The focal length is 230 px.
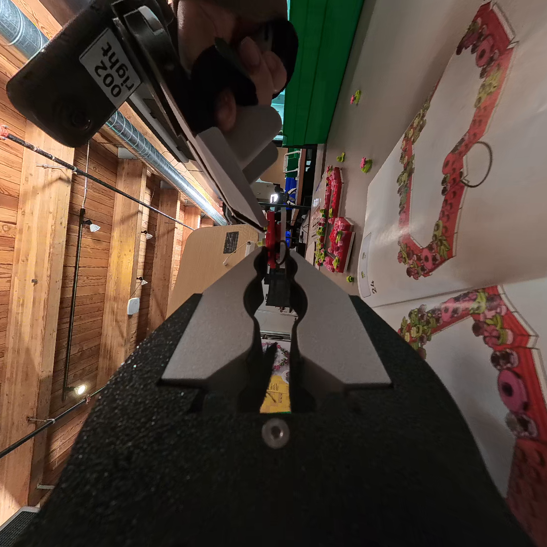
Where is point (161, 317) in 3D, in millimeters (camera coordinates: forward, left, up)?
(4700, 2296, -907)

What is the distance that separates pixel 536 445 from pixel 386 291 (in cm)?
10.5

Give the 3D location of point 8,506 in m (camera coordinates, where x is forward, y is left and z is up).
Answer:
(2.219, 2.557, -2.255)

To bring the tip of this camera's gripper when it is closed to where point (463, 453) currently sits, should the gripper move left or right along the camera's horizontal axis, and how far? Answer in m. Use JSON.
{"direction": "right", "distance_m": 0.041}

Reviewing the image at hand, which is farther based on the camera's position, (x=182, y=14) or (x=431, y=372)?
(x=182, y=14)

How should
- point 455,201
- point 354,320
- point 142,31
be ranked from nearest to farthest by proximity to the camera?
point 354,320, point 455,201, point 142,31

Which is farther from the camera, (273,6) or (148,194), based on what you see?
(148,194)

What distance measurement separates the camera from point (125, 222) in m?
3.473

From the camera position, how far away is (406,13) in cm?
18.5

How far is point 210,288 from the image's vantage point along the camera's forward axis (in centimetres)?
9.8

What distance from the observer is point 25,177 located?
87.57 inches

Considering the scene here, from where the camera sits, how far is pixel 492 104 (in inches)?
3.63

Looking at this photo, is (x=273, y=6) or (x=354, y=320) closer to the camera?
(x=354, y=320)

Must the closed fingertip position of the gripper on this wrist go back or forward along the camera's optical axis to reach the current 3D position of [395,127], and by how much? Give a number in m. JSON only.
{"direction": "forward", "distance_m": 0.033}

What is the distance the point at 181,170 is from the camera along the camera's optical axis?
14.077 feet

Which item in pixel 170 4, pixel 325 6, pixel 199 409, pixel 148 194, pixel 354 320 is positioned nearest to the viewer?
pixel 199 409

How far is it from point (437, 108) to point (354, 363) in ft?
0.500

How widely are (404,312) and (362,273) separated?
0.212ft

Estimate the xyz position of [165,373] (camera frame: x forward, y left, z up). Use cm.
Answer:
(6.5, 3.1, -2.9)

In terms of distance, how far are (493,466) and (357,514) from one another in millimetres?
71

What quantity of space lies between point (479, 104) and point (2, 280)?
335.7cm

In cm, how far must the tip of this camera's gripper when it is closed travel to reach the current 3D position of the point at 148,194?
496.7

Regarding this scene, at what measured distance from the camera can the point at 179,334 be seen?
0.077 meters

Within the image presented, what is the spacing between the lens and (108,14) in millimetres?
149

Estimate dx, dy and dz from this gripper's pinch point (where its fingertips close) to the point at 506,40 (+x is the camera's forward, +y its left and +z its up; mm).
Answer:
(-62, -91, 76)

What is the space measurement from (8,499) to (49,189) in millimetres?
3021

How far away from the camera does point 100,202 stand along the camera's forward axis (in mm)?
3232
